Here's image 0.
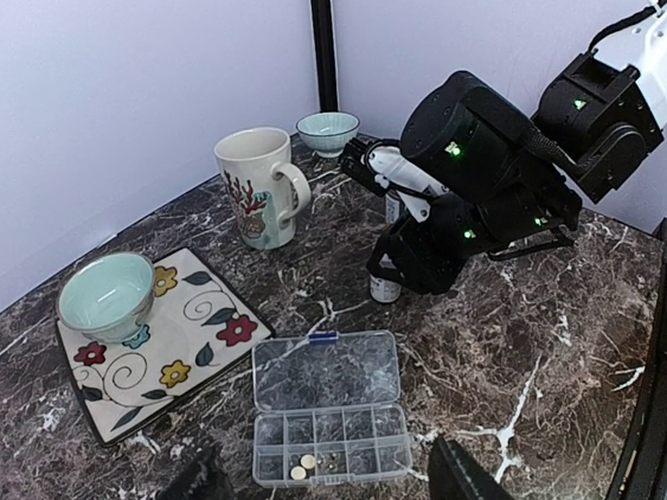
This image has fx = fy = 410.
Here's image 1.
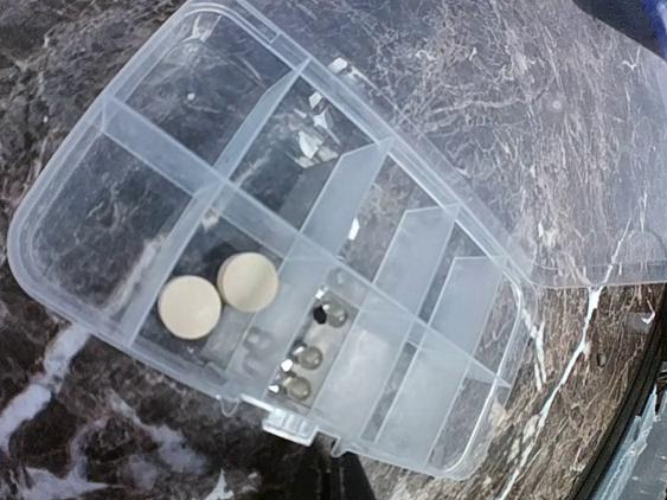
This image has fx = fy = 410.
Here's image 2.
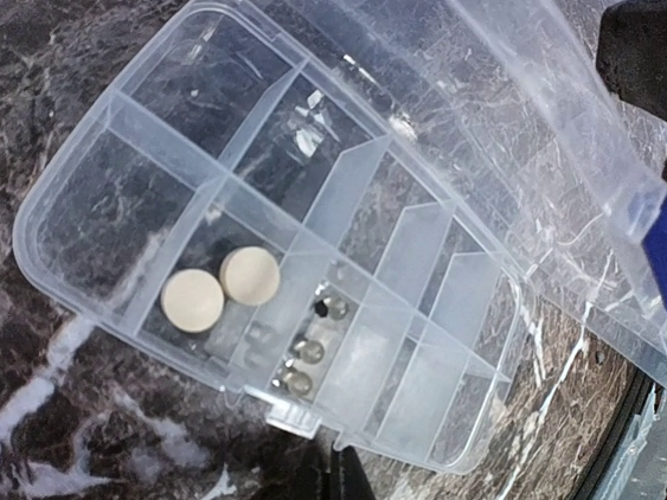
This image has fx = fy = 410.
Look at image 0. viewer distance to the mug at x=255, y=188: 18.2 inches
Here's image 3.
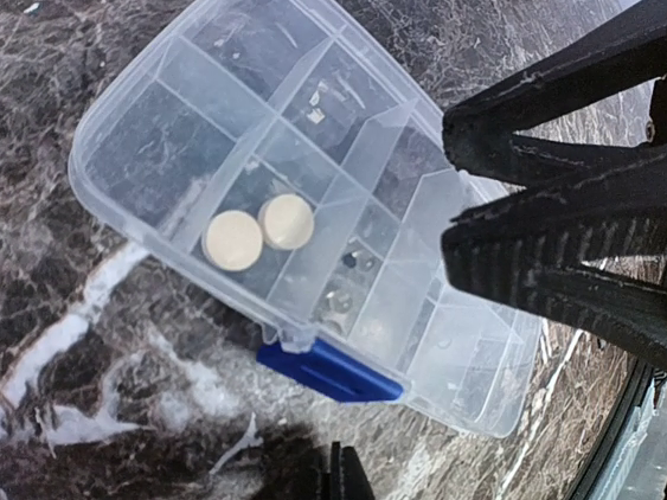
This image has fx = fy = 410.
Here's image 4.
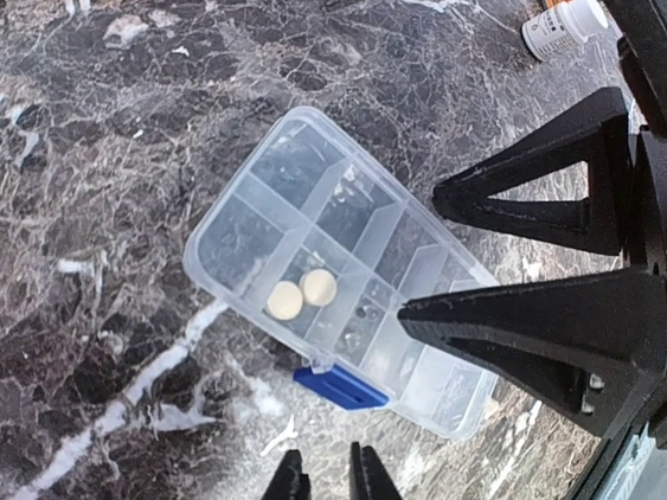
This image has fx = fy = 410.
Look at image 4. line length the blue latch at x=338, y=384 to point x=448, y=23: 7.9 inches
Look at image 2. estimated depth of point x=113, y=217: 2.8 inches
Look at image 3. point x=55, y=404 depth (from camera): 2.5 inches
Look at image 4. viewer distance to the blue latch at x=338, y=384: 4.6 inches
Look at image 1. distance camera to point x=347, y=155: 3.9 inches
